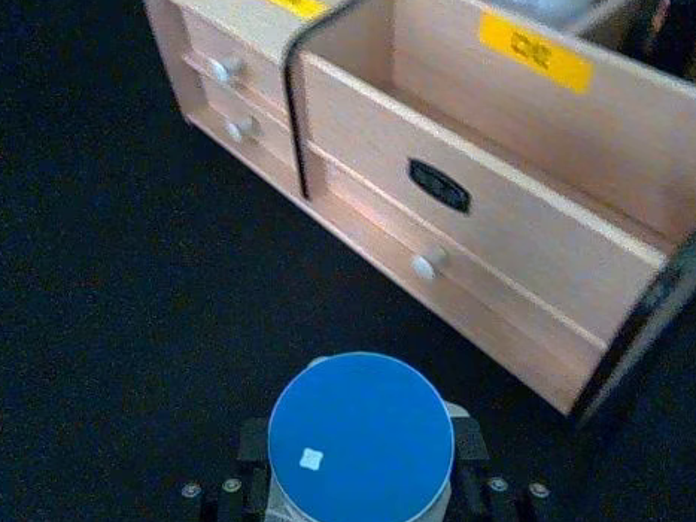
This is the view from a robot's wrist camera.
Checking: how far is pixel 401,118 from my camera right now?
A) 8.4 inches
B) 2.6 inches
C) 4.7 inches
D) 15.1 inches
A
Report the depth value at the tiered storage box at 486,196.
A) 34.3 inches
B) 16.6 inches
C) 70.8 inches
D) 8.1 inches
D
Give me the range from the camera to pixel 295,442.
A) 11.5 inches
B) 2.9 inches
C) 1.4 inches
D) 5.7 inches
D
Please compare pixel 90,343 and pixel 184,108 and say which is nearer to the camera.
A) pixel 184,108
B) pixel 90,343
B
Compute the norm of the vector from pixel 601,437 to the tiered storage box at 486,196.
A) 2.4 inches
B) 12.2 inches
C) 7.1 inches
D) 4.1 inches
D
Who's closer to the camera, pixel 236,27 or pixel 601,437?
A) pixel 601,437
B) pixel 236,27
A
